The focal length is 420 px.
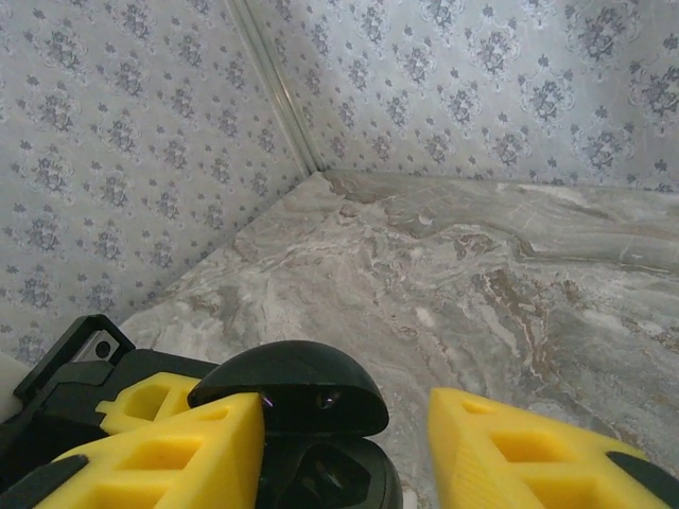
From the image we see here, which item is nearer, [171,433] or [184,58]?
[171,433]

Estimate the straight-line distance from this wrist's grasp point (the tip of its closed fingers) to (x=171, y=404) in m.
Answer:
0.05

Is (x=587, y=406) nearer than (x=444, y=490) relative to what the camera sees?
No

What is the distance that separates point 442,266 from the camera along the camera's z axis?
0.47 meters

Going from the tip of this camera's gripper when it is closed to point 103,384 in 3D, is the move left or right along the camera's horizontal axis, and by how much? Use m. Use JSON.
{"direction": "left", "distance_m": 0.073}

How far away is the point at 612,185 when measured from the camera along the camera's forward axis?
1.565 ft

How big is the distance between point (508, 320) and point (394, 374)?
11.7 cm

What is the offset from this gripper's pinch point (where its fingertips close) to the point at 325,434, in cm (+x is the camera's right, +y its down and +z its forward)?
(-0.5, 1.2, 1.5)

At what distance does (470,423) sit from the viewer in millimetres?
73

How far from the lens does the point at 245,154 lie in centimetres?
77.9

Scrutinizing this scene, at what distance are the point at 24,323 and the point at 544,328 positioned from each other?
2.220 ft

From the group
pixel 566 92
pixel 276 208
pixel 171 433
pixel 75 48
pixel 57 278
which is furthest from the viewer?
pixel 276 208

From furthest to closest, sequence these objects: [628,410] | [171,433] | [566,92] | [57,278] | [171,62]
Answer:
[171,62] → [57,278] → [566,92] → [628,410] → [171,433]

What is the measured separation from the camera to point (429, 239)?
0.53 m

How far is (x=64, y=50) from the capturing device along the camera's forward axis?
565 mm

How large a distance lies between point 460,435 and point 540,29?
474 millimetres

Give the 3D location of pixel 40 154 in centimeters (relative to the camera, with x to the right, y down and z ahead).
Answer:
(-41.8, -13.9, 57.0)

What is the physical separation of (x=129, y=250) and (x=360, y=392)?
67.4 centimetres

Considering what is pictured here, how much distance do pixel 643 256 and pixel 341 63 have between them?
49.7 cm

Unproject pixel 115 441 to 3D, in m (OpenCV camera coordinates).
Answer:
(-0.039, 0.032, 0.070)

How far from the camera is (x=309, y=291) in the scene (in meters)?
0.53

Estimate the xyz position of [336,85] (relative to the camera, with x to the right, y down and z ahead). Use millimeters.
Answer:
(-8, -282, 691)

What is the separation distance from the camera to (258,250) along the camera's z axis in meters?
0.66

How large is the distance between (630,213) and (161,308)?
62.4 cm

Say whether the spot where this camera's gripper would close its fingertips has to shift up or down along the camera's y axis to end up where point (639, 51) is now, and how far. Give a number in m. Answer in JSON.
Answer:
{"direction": "up", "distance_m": 0.222}

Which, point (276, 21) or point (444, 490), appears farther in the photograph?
point (276, 21)

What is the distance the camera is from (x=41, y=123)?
564mm
